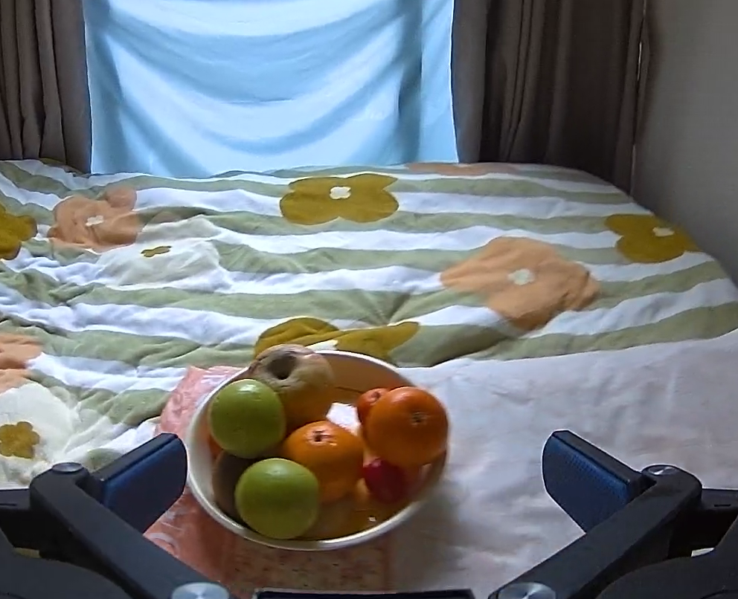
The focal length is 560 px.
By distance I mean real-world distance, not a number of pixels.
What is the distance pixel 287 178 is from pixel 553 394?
1.019 m

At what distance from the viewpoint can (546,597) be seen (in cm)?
6.0

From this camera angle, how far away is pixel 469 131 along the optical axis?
1.602 meters

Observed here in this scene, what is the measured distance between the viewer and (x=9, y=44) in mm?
1186

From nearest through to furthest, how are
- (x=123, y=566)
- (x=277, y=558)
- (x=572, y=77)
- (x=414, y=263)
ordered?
(x=123, y=566), (x=277, y=558), (x=414, y=263), (x=572, y=77)

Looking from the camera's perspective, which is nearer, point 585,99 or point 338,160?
point 585,99

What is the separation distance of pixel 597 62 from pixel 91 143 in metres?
1.566

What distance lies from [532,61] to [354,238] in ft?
2.667

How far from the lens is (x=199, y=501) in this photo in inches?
13.83

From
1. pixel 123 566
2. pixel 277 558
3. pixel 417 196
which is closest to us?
pixel 123 566

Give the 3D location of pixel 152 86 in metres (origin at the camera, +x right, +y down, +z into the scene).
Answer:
(-0.656, -0.651, 1.509)

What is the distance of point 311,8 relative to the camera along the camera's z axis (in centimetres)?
145.7

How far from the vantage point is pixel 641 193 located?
1.522 meters

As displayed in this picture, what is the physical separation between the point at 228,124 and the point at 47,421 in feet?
3.785

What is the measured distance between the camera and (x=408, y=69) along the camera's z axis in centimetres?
159.5

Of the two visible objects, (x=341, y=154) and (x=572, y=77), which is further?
(x=341, y=154)

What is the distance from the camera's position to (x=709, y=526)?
0.083 meters

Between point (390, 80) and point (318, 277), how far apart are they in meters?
0.880

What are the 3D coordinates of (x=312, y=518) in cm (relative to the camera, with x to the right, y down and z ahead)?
(-3.6, 13.9, 33.2)

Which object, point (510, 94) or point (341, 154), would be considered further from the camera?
point (341, 154)

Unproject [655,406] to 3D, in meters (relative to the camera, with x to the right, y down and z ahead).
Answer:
(0.273, 0.101, 0.470)

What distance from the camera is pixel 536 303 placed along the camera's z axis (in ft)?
3.046

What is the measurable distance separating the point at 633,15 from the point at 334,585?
1.601m
